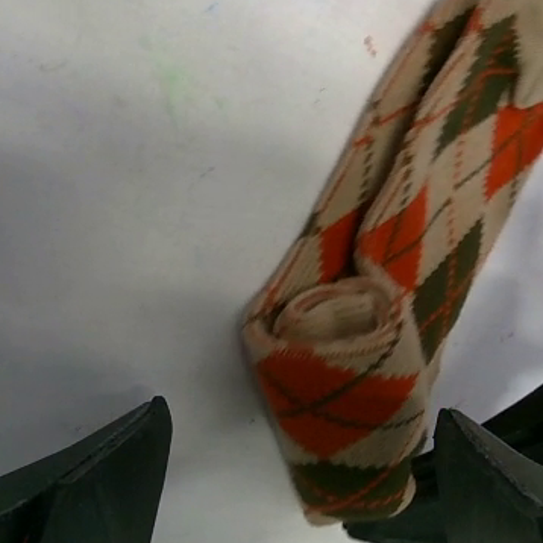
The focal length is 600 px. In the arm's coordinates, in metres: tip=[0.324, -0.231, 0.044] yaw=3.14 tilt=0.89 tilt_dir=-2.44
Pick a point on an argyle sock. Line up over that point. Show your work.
Argyle sock: pixel (349, 322)
Spot straight below the gripper: (227, 379)
Offset right in the picture ≈ 0.026 m
Offset up in the picture ≈ 0.017 m
Picture right, in the arm's axes = (cos(yaw), sin(yaw)) = (cos(3.14), sin(3.14)) = (-1.000, 0.002)
Picture up, in the arm's axes = (-sin(yaw), cos(yaw)) = (-0.002, -1.000)
Move = offset right · picture right + offset up · picture up = 0.026 · (-1.000, 0.002) + 0.017 · (-0.002, -1.000) = (-0.026, -0.017) m
New position = tip + move = (0.324, -0.231) + (-0.026, -0.017) = (0.298, -0.248) m
Distance to move = √((-0.026)² + (-0.017)²) = 0.031 m
Lined up before the move (within 0.02 m)? 0.031 ≥ 0.02, so no
